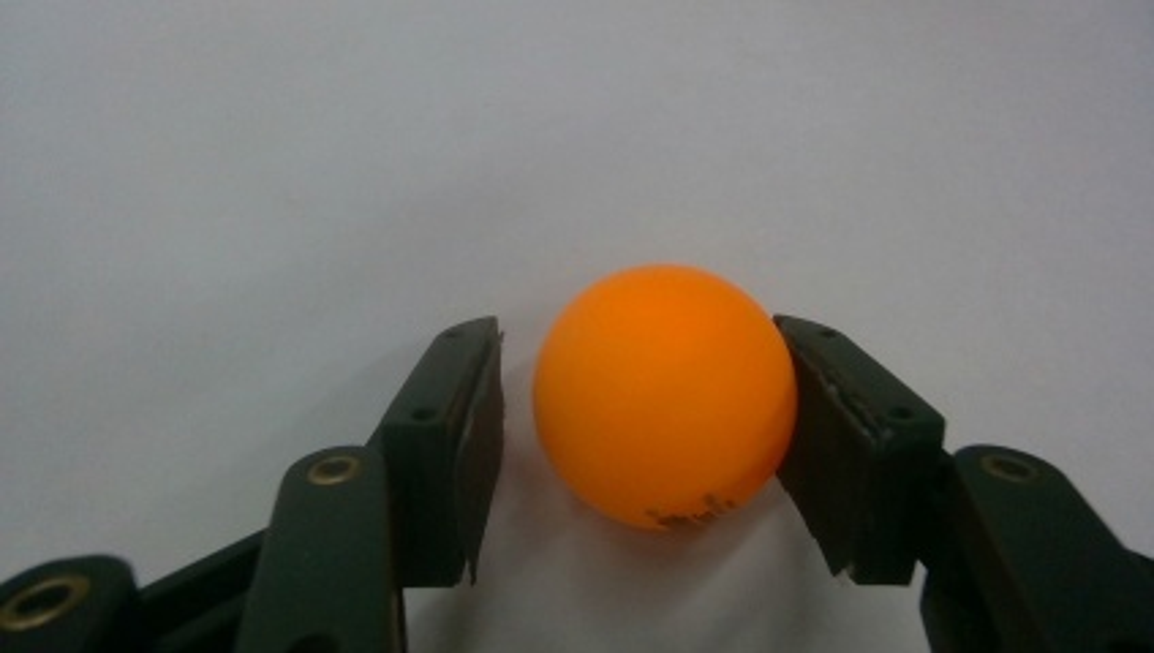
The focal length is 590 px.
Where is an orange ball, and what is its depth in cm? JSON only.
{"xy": [662, 382], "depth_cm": 7.0}
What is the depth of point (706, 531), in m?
0.10
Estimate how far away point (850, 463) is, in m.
0.07
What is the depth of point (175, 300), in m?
0.12
